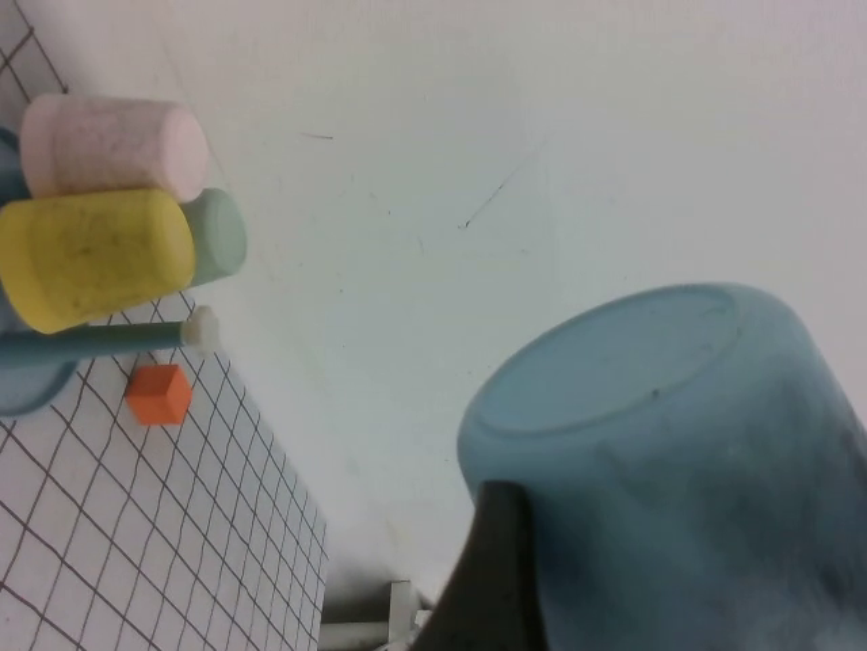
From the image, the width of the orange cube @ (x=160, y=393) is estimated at 5.6 cm.
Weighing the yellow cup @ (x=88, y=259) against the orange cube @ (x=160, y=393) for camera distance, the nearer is the yellow cup.
